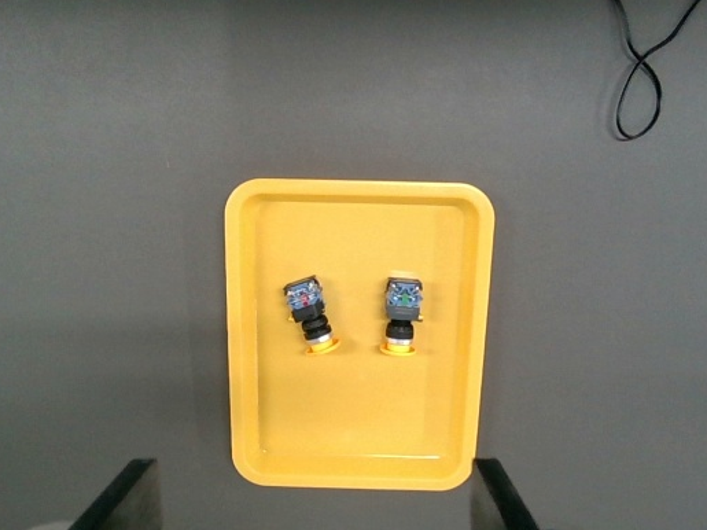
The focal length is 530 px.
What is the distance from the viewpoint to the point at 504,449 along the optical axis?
59.4cm

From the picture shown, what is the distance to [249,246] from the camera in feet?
1.775

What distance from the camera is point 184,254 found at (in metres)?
0.558

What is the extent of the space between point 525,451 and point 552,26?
17.45 inches

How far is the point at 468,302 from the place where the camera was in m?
0.548

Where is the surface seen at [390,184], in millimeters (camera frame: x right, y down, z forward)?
(35, -77, 521)

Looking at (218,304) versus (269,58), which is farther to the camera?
(218,304)

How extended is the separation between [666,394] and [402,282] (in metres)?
0.322

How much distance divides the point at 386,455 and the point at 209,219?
1.070ft

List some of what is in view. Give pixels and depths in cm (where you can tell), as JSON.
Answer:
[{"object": "thin black cable", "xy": [645, 55]}, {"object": "dark grey tabletop", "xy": [63, 165], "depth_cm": 54.3}]

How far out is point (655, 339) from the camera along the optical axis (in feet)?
1.871

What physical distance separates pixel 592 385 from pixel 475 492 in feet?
1.641

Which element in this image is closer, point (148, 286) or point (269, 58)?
point (269, 58)

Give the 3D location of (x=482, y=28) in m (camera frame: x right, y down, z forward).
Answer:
(0.123, -0.226, 0.518)

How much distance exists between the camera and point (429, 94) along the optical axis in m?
0.528

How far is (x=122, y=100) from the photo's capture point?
53.1cm

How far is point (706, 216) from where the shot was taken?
0.547 m

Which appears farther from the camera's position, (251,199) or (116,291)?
(116,291)
